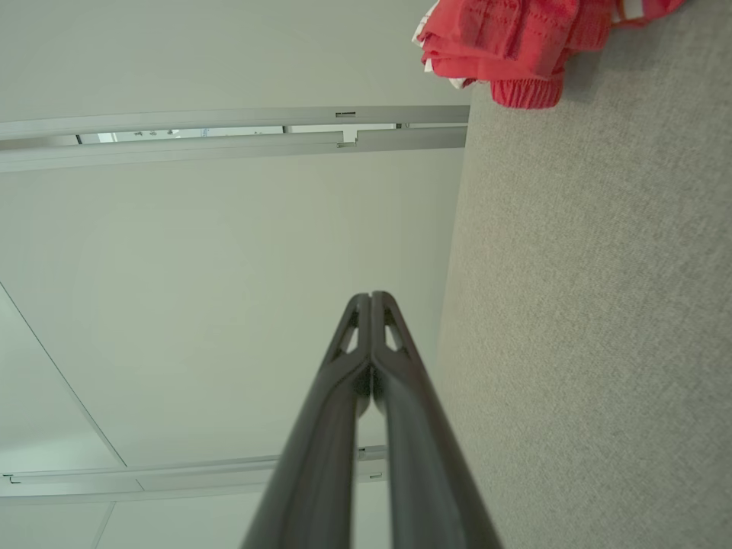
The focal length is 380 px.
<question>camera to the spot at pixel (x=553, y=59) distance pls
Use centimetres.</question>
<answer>15.4 cm</answer>
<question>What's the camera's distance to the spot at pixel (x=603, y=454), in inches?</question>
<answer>7.7 in</answer>
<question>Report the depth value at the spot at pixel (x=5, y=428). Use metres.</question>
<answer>1.001 m</answer>
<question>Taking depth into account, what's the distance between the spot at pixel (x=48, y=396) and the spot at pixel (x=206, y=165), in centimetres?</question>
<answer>79.4 cm</answer>
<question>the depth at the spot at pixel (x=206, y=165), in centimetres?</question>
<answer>68.0 cm</answer>
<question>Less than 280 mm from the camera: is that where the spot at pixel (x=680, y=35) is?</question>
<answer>Yep</answer>
